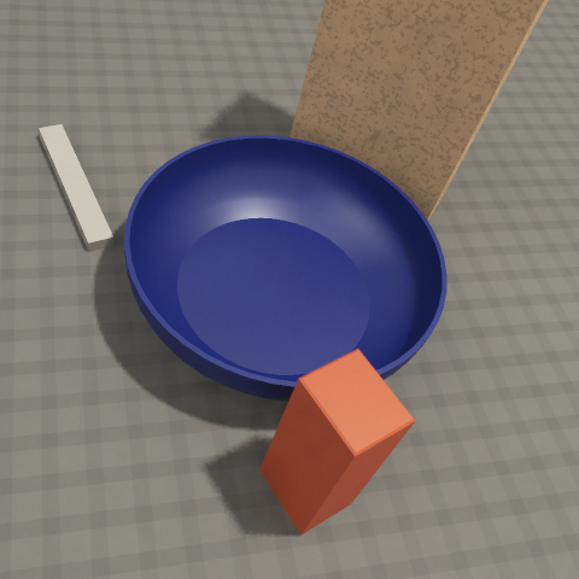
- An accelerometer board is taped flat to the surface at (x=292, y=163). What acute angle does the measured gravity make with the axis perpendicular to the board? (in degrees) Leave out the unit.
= 72
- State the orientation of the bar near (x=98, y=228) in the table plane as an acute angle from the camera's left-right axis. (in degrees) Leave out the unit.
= 62
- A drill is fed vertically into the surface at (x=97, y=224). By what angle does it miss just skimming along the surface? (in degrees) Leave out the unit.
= 90
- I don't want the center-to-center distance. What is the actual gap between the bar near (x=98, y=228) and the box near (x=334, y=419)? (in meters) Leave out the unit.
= 0.144
